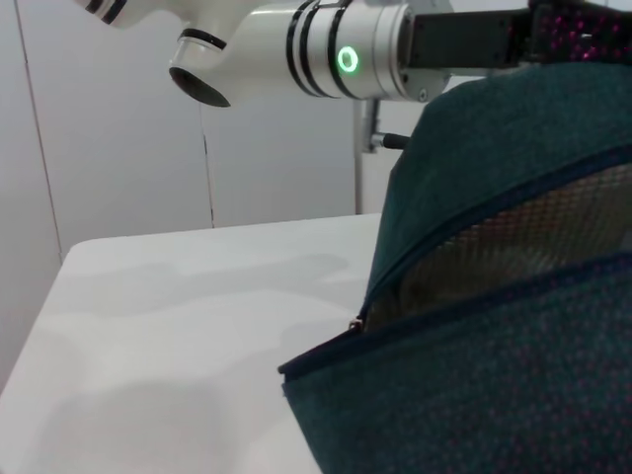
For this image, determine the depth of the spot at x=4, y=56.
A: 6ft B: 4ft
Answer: B
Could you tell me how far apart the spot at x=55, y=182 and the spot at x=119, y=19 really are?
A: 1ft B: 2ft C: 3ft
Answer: C
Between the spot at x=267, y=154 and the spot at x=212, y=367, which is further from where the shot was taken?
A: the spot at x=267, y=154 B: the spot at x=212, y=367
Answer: A
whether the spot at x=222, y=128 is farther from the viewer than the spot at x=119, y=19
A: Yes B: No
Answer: A
